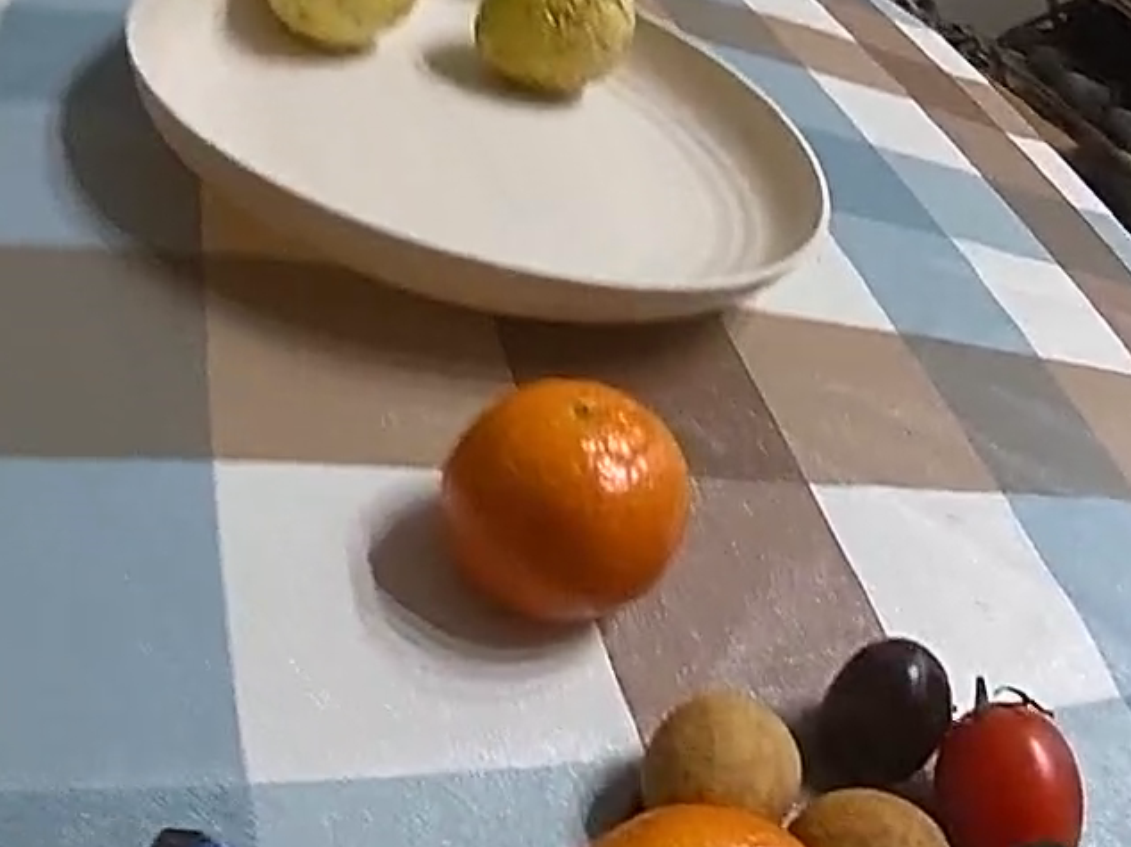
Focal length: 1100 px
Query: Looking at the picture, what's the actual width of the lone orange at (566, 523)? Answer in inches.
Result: 1.6 inches
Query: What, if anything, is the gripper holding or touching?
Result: The gripper does not appear to be holding or touching anything in view.
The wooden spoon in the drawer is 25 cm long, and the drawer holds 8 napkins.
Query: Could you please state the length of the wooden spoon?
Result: The wooden spoon is 25 cm long.
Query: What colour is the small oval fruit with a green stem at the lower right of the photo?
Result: The small oval fruit with the stem is red.
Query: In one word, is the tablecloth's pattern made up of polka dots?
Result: Checked
